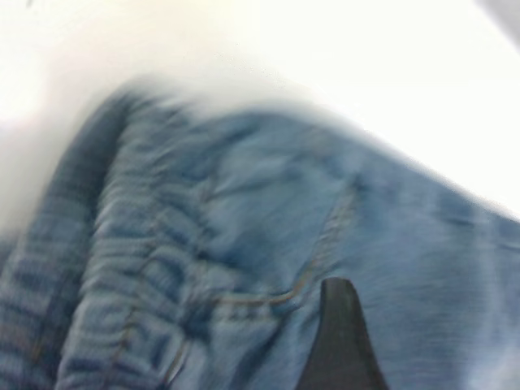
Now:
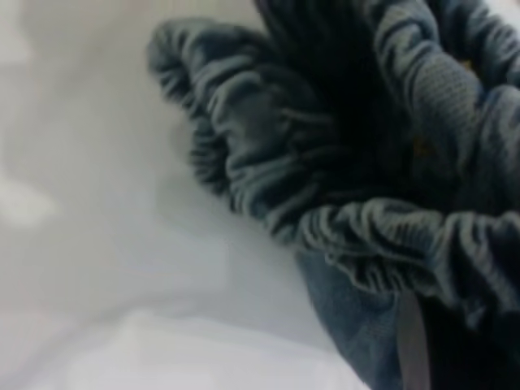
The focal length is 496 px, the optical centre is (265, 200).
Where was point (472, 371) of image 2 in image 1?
on the gripper
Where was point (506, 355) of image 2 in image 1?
on the gripper
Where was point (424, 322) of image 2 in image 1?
on the gripper
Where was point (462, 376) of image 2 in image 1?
on the gripper
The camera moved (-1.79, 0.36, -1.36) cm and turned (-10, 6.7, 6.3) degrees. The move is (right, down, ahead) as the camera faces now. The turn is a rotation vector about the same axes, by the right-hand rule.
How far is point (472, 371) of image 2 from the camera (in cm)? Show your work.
Match in image 1: it moves with the camera, so can't triangulate
Depth by eye ≈ 8.5 cm
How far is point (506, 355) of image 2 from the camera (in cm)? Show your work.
Match in image 1: it moves with the camera, so can't triangulate
Depth by eye ≈ 9.7 cm
